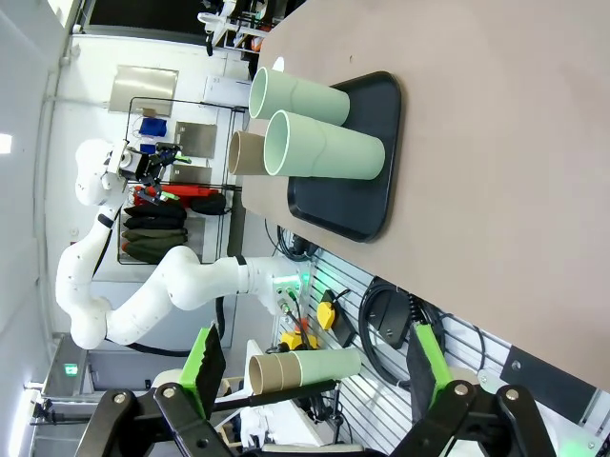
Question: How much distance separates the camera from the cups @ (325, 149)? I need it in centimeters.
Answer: Roughly 43.4 cm

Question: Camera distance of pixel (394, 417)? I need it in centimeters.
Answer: Roughly 64.5 cm

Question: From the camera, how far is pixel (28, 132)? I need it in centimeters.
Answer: Roughly 266.2 cm

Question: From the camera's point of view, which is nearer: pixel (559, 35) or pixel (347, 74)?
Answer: Pixel (559, 35)

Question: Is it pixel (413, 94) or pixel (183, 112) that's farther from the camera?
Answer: Pixel (183, 112)

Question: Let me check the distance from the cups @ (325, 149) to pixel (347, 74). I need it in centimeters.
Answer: Roughly 23.9 cm

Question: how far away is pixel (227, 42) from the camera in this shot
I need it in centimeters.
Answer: Roughly 346.6 cm

